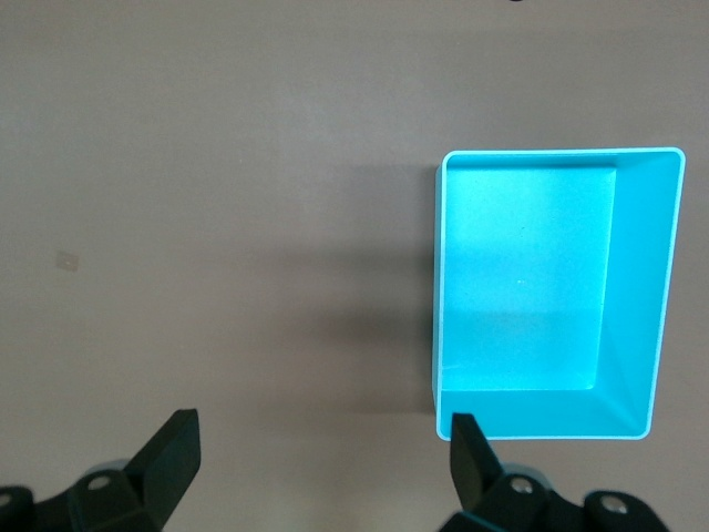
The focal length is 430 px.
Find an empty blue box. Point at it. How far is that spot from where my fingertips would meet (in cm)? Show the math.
Where the fingertips would meet: at (329, 423), depth ≈ 16.4 cm
Empty blue box: at (663, 310), depth ≈ 44.5 cm
Forward = object depth − fingertip depth = 44.5 − 16.4 = 28.1 cm
Right of the fingertips ≈ 33.2 cm
Down from the fingertips ≈ -1.4 cm
Straight-line distance = √(forward² + right² + down²) = √(28.1² + 33.2² + (-1.4)²) = 43.5 cm
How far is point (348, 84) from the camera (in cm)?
50.5
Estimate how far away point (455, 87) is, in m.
0.502
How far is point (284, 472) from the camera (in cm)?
61.2
